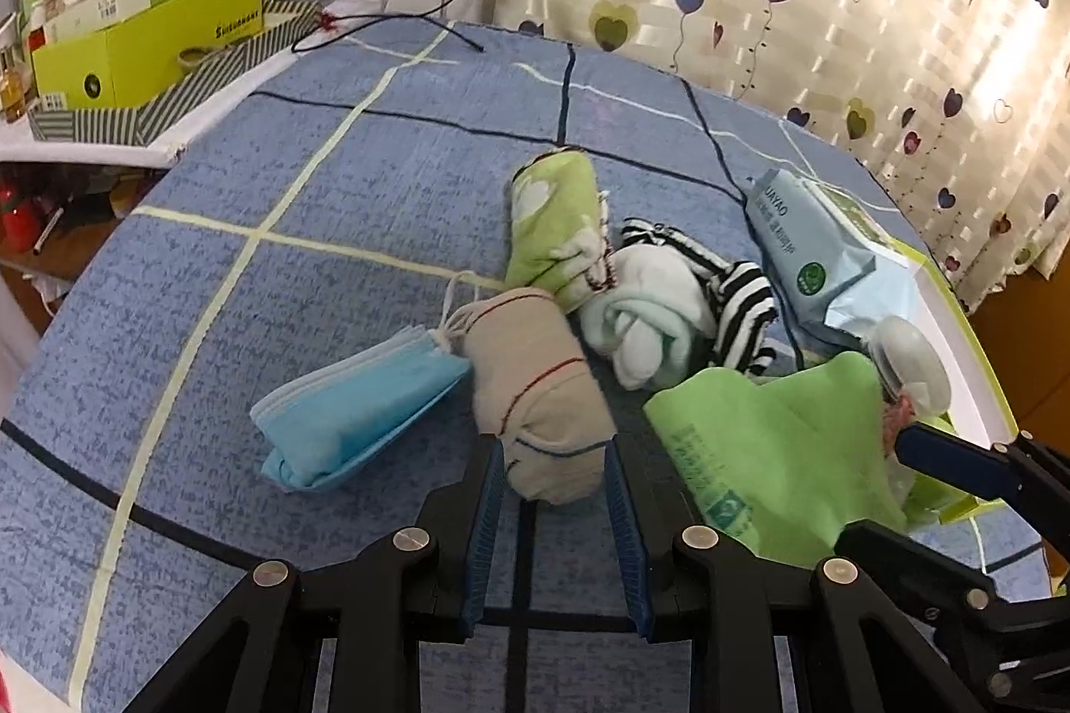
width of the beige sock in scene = 4.4 centimetres
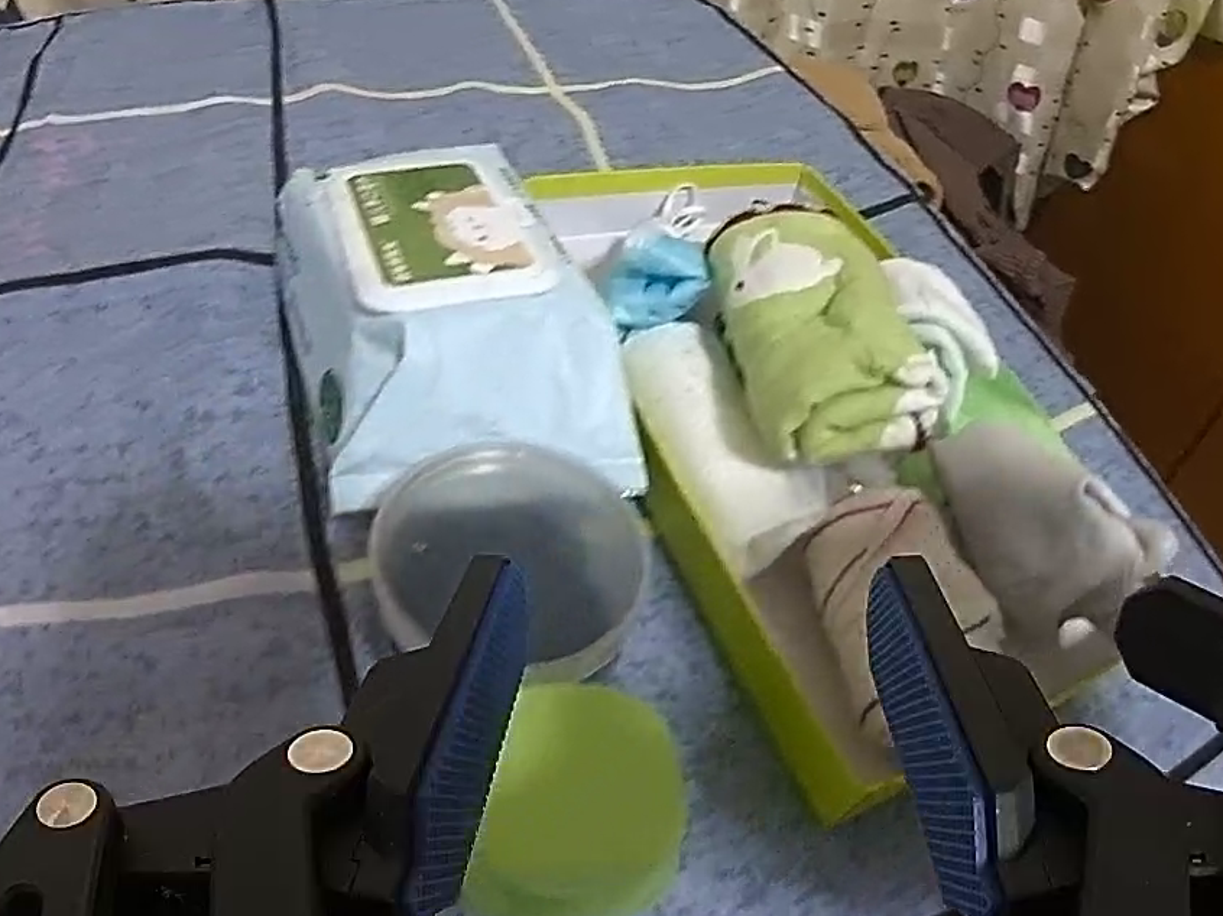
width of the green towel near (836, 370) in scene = 5.3 centimetres
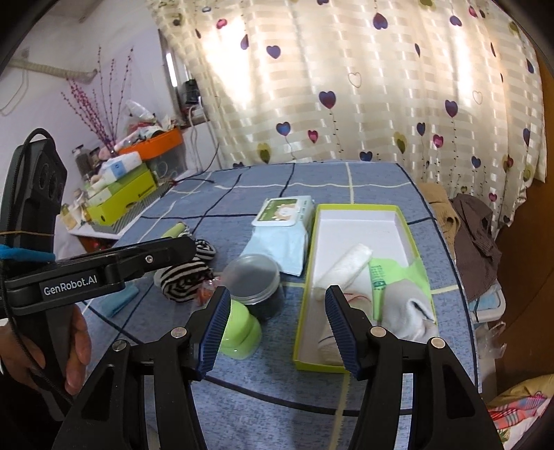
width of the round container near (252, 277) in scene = 8.3 centimetres
